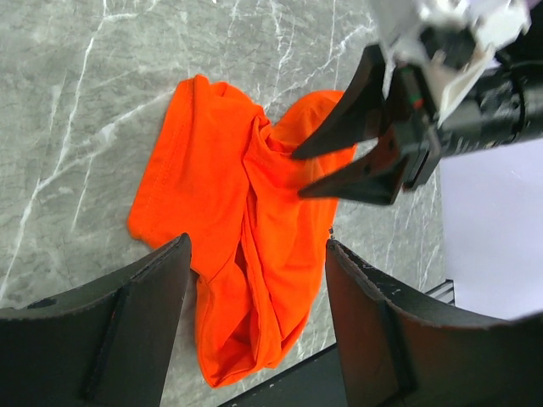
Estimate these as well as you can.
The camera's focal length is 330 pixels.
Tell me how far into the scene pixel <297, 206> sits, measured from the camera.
331mm
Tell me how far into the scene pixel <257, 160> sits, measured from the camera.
306mm
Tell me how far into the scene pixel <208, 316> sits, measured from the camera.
276mm
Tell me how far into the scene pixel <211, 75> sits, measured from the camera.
335mm
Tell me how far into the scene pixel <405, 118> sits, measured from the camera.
211mm
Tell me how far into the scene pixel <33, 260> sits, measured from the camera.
229mm
